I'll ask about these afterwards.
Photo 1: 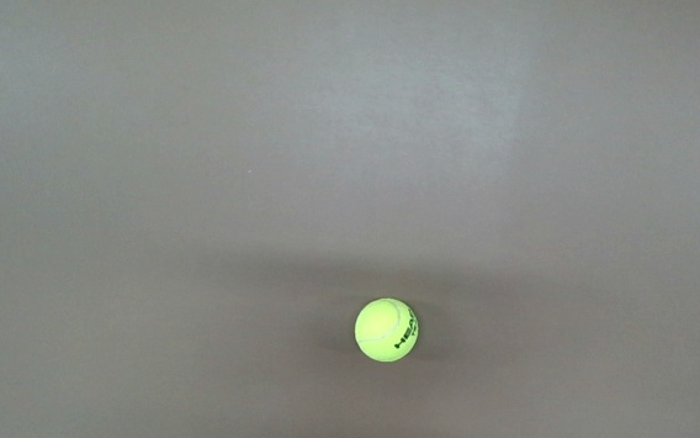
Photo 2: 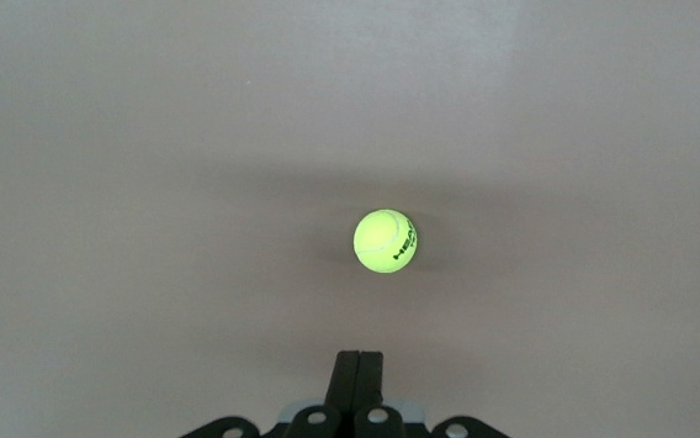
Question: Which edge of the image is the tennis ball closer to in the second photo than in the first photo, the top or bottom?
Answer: top

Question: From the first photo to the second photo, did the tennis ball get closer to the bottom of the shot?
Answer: no

